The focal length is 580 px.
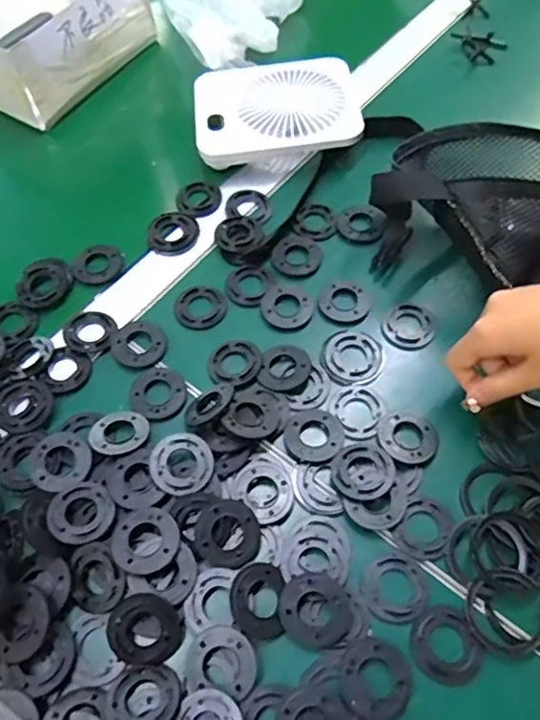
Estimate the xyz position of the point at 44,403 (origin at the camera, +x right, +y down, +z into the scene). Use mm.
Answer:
(-177, 34, 452)

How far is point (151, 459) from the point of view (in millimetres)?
411

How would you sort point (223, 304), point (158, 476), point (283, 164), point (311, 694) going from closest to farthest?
point (311, 694), point (158, 476), point (223, 304), point (283, 164)

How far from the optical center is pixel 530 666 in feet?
1.185

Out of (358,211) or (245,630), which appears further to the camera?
(358,211)

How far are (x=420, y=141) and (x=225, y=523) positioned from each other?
0.371 m

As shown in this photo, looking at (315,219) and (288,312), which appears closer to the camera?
(288,312)

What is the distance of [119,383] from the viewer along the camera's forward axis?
0.464 metres

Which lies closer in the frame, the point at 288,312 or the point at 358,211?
the point at 288,312

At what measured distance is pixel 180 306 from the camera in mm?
500

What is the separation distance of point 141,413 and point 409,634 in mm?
244

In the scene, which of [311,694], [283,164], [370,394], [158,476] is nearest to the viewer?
[311,694]

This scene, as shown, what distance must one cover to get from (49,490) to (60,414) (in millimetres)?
67

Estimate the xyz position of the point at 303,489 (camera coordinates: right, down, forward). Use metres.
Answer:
(0.025, 0.094, 0.418)

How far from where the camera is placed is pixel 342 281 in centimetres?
50.6

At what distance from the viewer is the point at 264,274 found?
1.680 ft

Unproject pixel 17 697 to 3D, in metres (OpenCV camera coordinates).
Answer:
(-0.152, 0.204, 0.347)

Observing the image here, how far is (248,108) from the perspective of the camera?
584mm

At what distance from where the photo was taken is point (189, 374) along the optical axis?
18.41 inches

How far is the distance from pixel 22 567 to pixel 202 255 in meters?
0.292

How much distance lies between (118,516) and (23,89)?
0.442 m

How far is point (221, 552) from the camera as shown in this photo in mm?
388

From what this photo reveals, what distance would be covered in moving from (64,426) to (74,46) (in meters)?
0.414
